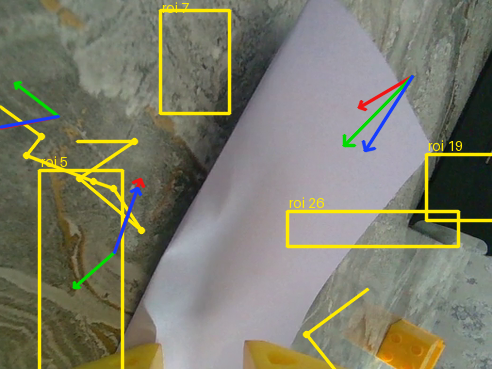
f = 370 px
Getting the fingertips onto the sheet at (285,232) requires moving 1.0 in to the right, 0.9 in up and 1.1 in forward.
